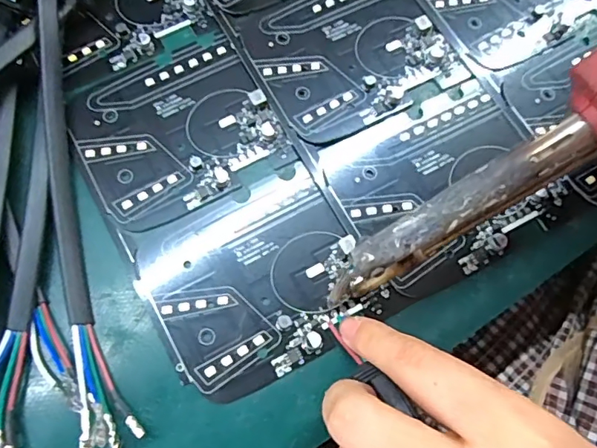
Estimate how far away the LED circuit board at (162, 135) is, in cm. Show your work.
Opposite edges: (87, 172), (256, 86)
True size: about 8.6 cm
Size in pixels = sqrt((256 - 87)^2 + (172 - 86)^2) = 190 px
Focal length: about 500 px
Distance from the camera = focal length * true size / size in pixels = 500 * 8.6 / 190 = 22.6 cm
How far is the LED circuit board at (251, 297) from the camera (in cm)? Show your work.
Opposite edges: (159, 324), (345, 232)
True size: about 8.6 cm
Size in pixels = sqrt((345 - 159)^2 + (324 - 232)^2) = 208 px
Distance from the camera = focal length * true size / size in pixels = 500 * 8.6 / 208 = 20.7 cm
